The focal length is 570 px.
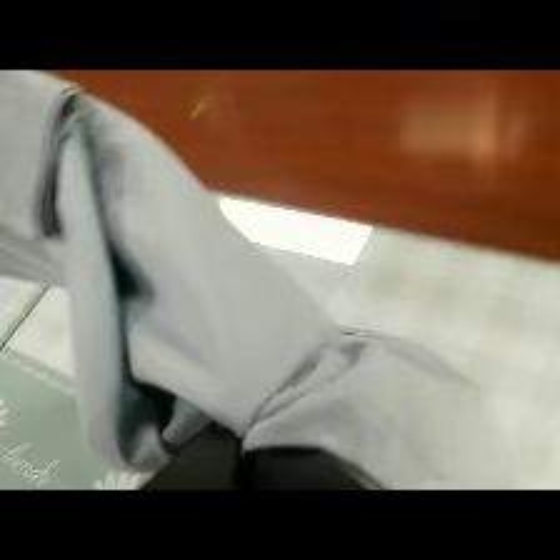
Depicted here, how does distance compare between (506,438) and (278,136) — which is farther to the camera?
(278,136)

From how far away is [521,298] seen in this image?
0.66 metres

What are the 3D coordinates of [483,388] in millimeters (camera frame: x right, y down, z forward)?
(264, 85, 631)

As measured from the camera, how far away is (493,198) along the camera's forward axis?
726 mm

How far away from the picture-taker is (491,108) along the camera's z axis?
0.76 meters

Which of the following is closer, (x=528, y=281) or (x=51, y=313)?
(x=528, y=281)

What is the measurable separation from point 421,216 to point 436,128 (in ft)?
0.41

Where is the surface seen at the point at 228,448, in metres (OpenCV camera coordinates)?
(-0.004, 0.038, 0.157)

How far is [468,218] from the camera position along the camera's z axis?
737mm

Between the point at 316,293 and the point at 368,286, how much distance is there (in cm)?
7.0

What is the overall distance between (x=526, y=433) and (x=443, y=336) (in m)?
0.14

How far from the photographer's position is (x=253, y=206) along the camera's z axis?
885mm

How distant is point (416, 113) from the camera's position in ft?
2.60

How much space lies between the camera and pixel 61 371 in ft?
2.84

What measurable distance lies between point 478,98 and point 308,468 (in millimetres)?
762

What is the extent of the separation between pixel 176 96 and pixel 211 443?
915 millimetres

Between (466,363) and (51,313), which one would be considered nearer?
(466,363)

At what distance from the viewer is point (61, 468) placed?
0.77m

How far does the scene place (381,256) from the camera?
761 mm

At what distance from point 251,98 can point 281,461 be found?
2.786 feet

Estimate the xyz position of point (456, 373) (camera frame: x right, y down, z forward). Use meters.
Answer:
(0.242, 0.071, 0.650)
